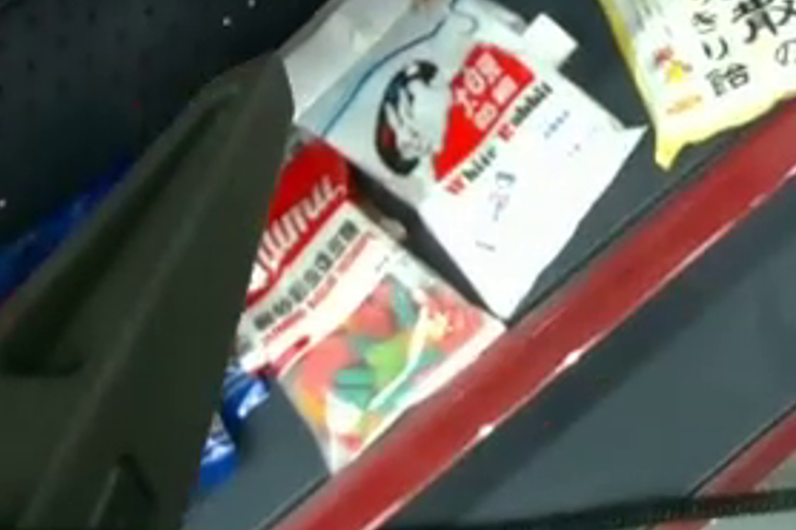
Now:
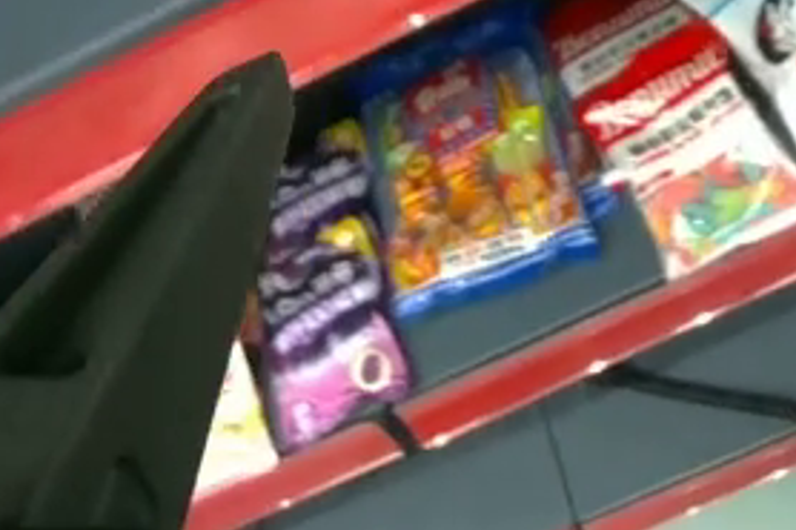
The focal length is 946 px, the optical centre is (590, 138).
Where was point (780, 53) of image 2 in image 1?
[408, 161]
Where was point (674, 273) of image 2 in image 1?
[338, 464]
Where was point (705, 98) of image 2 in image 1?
[328, 239]
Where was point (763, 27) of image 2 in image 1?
[384, 134]
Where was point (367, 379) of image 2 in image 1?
out of view
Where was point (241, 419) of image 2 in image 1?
out of view
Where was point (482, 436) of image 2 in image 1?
out of view
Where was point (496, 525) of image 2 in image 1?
out of view
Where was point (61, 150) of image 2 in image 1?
out of view
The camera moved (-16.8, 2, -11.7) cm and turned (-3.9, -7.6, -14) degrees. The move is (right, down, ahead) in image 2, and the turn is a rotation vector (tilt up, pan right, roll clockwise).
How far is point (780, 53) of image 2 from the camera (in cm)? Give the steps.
In image 1: (408, 161)
Lens distortion: small
Corrected for the turn = (408, 161) rotated by (3.9, 7.6, 14) degrees = (542, 68)
Parallax in x = 542 - 780 = -238 px
Pixels from centre = 542 - 590 = -48 px
Depth = (focal length * move right - pixels from centre * move ahead) / parallax = (946 * (-16.8) - (-48) * (-11.7)) / (-238) = (-15892.8 - 561.6) / (-238) = -16454.4 / (-238) = 69.1 cm
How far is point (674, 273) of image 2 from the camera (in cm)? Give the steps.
In image 1: (338, 464)
Lens distortion: small
Corrected for the turn = (338, 464) rotated by (3.9, 7.6, 14) degrees = (411, 334)
Parallax in x = 411 - 674 = -263 px
Pixels from centre = 411 - 590 = -179 px
Depth = (focal length * move right - pixels from centre * move ahead) / parallax = (946 * (-16.8) - (-179) * (-11.7)) / (-263) = (-15892.8 - 2094.3) / (-263) = -17987.1 / (-263) = 68.4 cm
